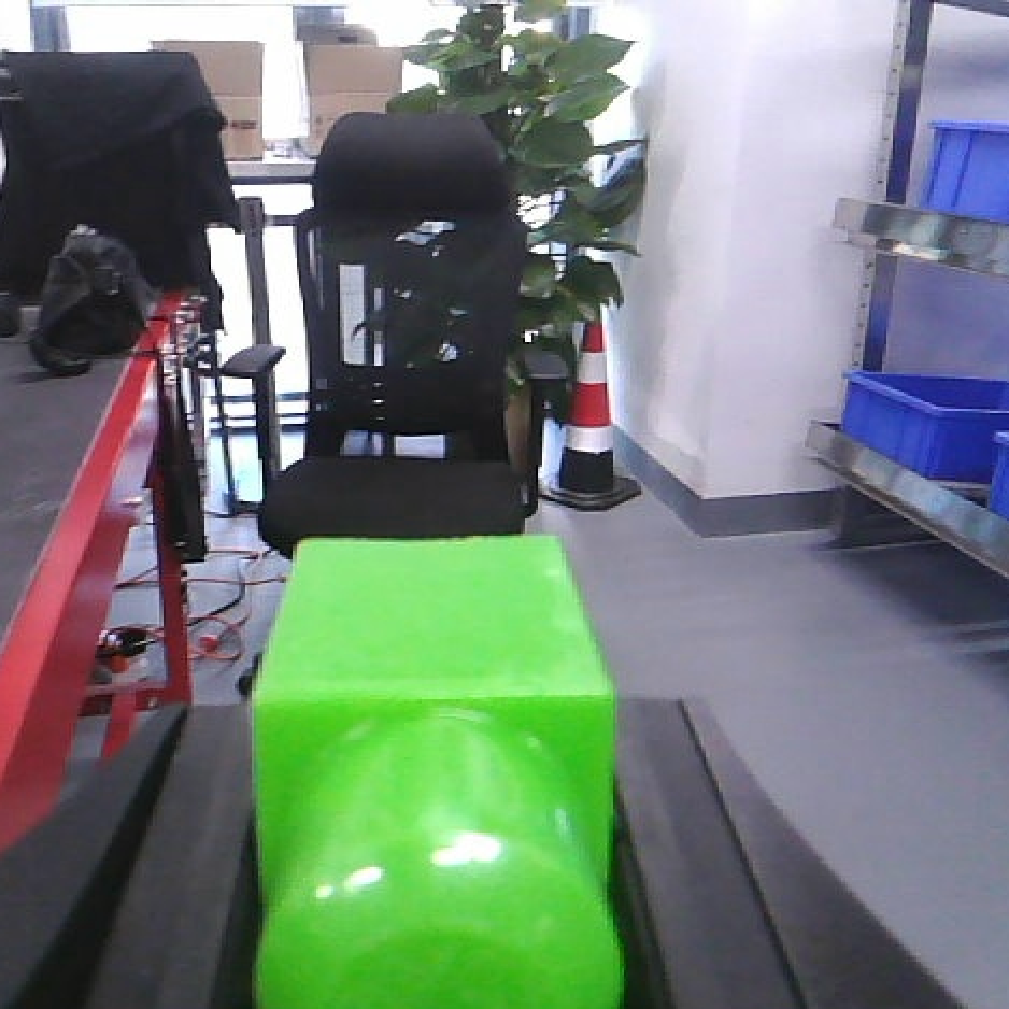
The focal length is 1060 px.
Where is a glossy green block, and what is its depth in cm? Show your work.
Location: (435, 704)
Edge pixels: (257, 787), (612, 783)
Apparent size = sqrt((612 - 257)^2 + (787 - 783)^2) = 355 px
True size ≈ 3.1 cm
Distance from the camera = focal length * true size / apparent size = 1060 * 3.1 / 355 = 9.3 cm
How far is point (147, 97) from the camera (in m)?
1.81
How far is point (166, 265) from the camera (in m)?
2.02
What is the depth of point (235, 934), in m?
0.09
